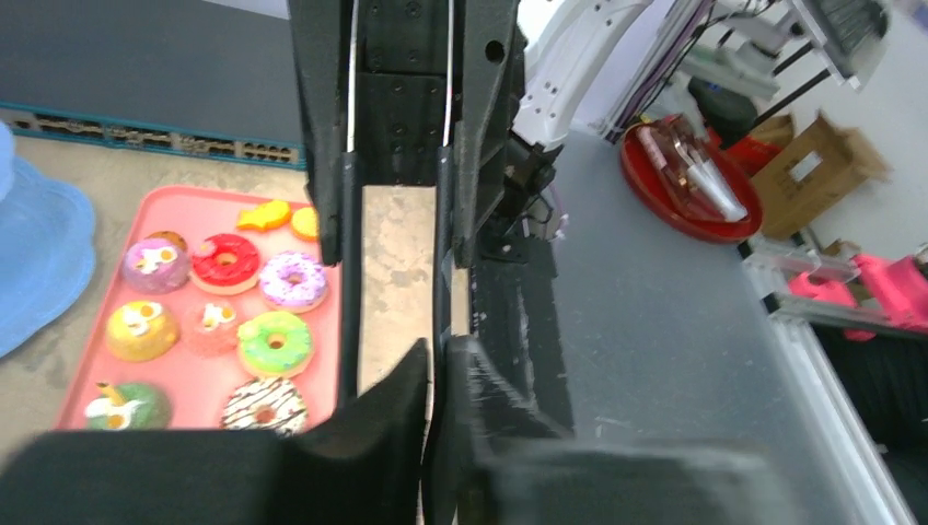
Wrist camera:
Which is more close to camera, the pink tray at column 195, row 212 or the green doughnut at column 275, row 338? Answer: green doughnut
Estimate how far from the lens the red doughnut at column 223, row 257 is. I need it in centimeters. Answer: 48
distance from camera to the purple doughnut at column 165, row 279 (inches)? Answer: 18
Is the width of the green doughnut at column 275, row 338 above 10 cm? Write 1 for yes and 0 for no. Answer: 0
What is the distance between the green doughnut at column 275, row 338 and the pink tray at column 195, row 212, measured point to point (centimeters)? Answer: 19
